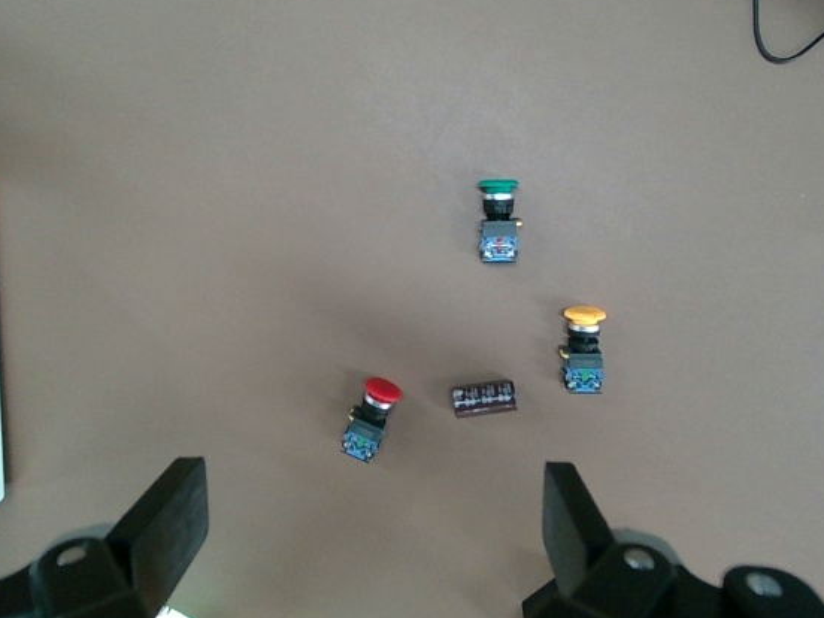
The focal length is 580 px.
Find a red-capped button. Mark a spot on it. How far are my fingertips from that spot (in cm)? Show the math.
Where the fingertips would meet: pixel (380, 476), depth: about 16.4 cm
Red-capped button: pixel (379, 390), depth: about 57.1 cm
Ahead = object depth - fingertip depth = 57.1 - 16.4 = 40.7 cm
Right of the fingertips: about -2.7 cm
Down from the fingertips: about 6.2 cm
Distance = sqrt(ahead^2 + right^2 + down^2) = sqrt(40.7^2 + (-2.7)^2 + 6.2^2) = 41.3 cm
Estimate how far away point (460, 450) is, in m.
0.595
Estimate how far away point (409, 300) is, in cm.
58.5
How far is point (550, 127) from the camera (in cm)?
55.9
